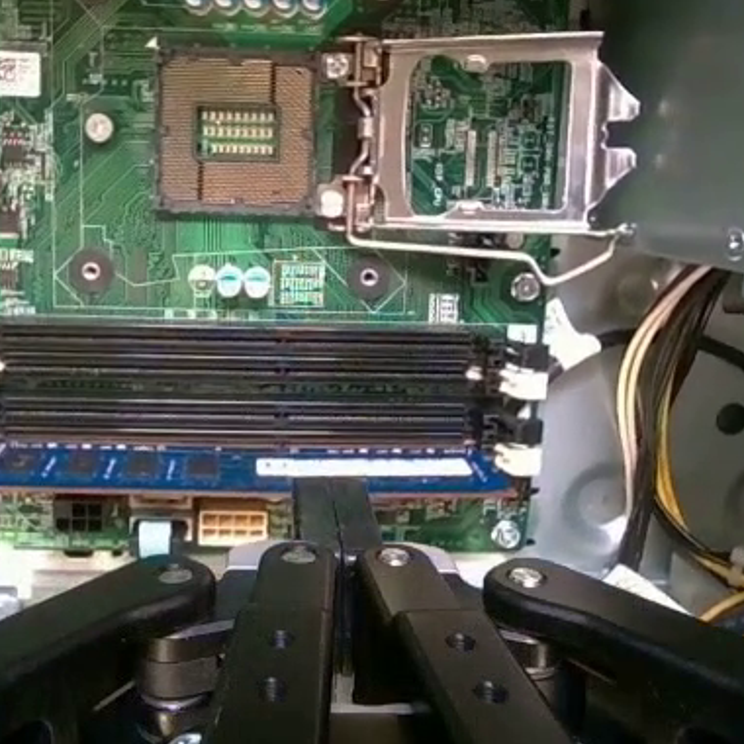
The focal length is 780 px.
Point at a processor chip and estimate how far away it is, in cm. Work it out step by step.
Pixel: (235, 110)
Edges: (236, 53), (236, 212)
Span in the image = 212 - 53 = 159 px
Real span ~ 4.1 cm
Distance from the camera = focal length * real span / span in the image = 780 * 4.1 / 159 = 20.1 cm
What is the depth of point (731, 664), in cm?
8.6
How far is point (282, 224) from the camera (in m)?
0.209
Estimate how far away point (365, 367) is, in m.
0.210
